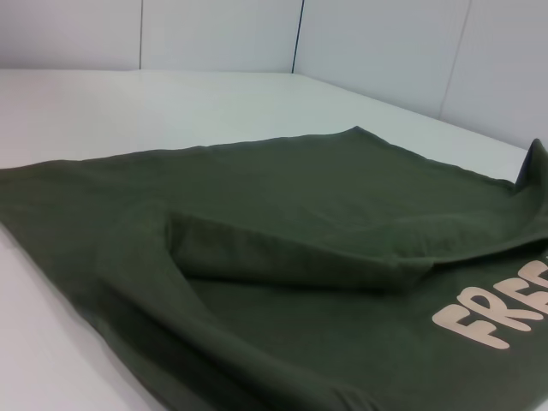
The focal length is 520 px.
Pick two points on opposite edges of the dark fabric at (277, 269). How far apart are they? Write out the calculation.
Actual span ≈ 34.5 cm
Edge pixels: (42, 269), (519, 269)
Span in pixels = 519 - 42 = 477 px
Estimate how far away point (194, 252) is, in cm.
34.1
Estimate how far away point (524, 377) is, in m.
0.294
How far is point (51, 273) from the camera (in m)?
0.321
